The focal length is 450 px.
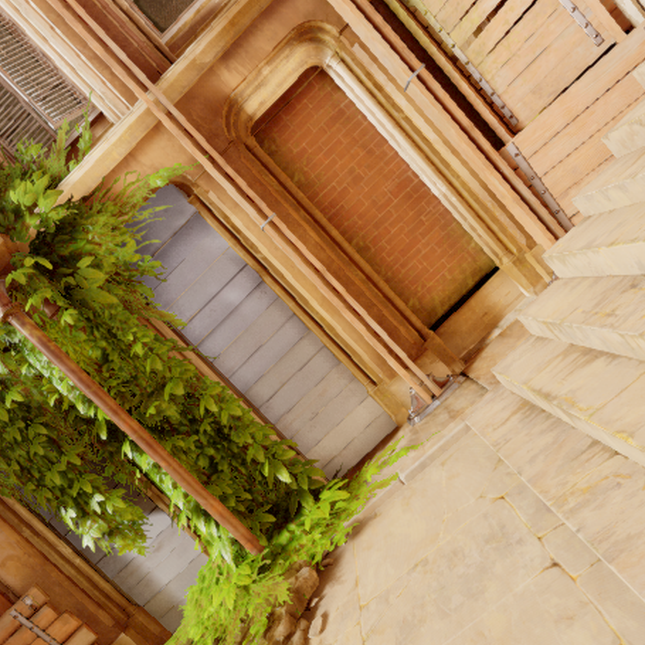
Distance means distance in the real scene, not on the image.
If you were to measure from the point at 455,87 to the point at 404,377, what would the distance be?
325 centimetres

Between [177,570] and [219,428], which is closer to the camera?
[219,428]

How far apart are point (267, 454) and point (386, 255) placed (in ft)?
9.36

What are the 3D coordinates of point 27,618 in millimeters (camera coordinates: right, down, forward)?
(-3679, 3701, 5170)

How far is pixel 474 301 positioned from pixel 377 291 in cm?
126

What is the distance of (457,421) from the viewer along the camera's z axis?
4.40m

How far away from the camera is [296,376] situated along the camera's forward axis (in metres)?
5.62

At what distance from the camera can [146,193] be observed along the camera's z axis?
17.6ft

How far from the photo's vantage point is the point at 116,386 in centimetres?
496

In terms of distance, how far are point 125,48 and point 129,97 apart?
0.50 metres

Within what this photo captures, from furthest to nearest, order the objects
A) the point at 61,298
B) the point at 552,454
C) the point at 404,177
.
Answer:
the point at 404,177, the point at 61,298, the point at 552,454

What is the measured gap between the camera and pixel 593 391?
274 centimetres

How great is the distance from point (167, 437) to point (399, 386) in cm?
276

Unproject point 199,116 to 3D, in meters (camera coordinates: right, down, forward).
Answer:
(-1.38, -2.24, 5.29)

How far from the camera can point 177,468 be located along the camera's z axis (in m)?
4.63

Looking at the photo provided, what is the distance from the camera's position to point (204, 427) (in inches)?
200

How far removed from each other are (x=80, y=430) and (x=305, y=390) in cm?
268

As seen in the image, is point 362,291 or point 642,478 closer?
point 642,478

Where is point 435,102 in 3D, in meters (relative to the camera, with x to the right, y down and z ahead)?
(1.20, -2.30, 5.18)

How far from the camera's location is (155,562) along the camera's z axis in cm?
555

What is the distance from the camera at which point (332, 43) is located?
5.49 meters

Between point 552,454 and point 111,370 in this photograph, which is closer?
point 552,454

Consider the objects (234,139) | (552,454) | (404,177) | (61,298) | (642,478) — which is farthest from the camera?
(404,177)
